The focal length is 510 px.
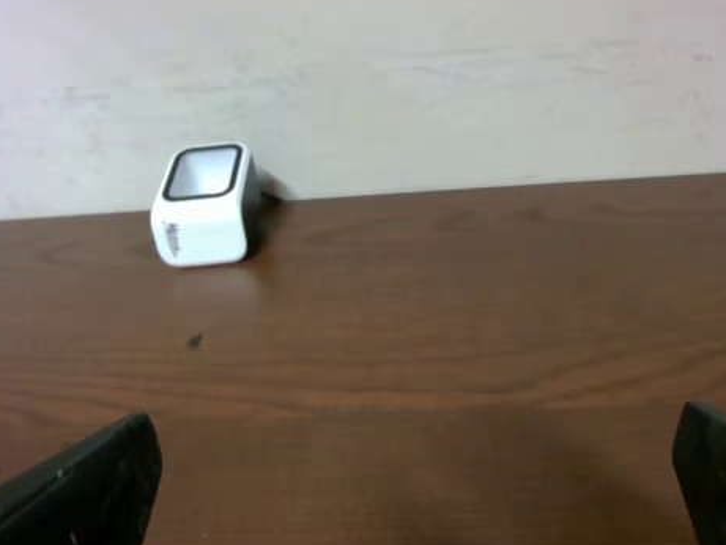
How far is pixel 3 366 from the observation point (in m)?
0.423

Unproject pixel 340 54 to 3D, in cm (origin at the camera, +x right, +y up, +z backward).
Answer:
(-2.2, 23.1, -54.2)

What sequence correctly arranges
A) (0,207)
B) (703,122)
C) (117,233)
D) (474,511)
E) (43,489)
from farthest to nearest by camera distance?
(0,207)
(117,233)
(703,122)
(474,511)
(43,489)

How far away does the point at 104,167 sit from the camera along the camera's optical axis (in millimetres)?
648

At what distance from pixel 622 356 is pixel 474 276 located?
0.145m

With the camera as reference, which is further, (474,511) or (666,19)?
(666,19)

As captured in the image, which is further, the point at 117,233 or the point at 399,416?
the point at 117,233

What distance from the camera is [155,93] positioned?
59.0 centimetres

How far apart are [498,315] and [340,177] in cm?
30.0

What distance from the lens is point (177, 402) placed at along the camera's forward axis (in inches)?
14.07

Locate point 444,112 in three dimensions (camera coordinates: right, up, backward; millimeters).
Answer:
(92, 177, -559)

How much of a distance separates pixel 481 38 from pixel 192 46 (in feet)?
1.001

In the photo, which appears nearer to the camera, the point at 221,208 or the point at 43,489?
the point at 43,489

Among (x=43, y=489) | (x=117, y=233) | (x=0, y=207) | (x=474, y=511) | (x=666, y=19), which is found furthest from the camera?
(x=0, y=207)

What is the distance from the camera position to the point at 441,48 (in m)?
0.524

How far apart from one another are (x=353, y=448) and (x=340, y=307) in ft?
0.477

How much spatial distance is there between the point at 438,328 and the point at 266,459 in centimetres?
15.4

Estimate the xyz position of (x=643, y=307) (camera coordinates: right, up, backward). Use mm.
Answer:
(214, -27, -371)

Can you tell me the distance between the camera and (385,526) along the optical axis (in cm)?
25.7

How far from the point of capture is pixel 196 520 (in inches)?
10.93

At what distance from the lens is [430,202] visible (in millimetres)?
583

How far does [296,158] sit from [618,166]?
1.228 feet

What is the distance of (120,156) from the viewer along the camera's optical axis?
0.637 metres
